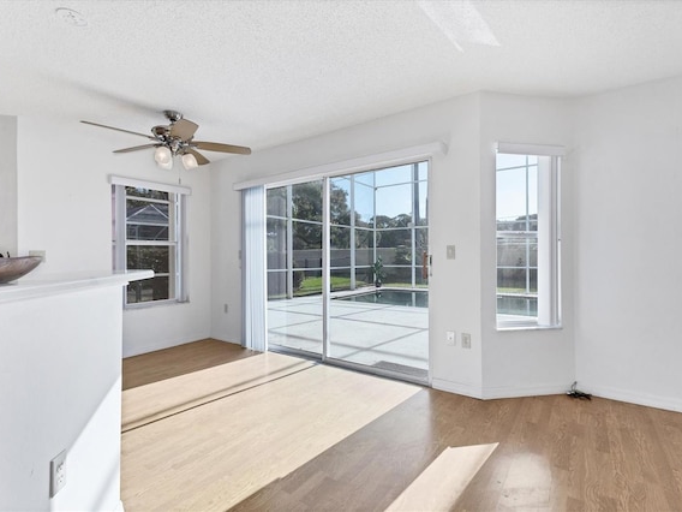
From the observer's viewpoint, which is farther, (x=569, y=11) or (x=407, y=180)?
(x=407, y=180)

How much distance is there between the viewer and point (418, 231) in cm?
357

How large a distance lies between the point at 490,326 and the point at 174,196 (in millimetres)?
4430

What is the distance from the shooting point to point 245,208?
194 inches

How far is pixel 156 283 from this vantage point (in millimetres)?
4929

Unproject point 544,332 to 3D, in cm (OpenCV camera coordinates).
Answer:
(184, 69, 319)

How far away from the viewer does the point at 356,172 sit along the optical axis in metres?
3.95

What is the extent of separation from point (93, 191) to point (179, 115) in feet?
5.20

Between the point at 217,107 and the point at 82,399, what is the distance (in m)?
2.80

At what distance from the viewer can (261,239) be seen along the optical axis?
4.80 metres

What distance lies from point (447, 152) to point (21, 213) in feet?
13.9

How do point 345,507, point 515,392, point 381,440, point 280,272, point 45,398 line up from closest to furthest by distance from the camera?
point 45,398
point 345,507
point 381,440
point 515,392
point 280,272

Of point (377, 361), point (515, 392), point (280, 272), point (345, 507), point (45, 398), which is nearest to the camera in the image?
point (45, 398)

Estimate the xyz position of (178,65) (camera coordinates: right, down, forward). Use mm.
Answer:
(-1188, -1394, 2629)

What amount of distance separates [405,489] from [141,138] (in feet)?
14.7

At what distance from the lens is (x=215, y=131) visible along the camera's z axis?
13.5ft

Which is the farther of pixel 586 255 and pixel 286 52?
pixel 586 255

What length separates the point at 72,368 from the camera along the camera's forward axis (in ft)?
4.60

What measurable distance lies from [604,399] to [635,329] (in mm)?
652

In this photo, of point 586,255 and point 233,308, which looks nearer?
point 586,255

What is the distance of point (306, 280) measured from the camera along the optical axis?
4.50 metres

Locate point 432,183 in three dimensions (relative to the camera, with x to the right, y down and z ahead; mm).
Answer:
(874, -690, 3364)

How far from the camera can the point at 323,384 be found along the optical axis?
3.50m
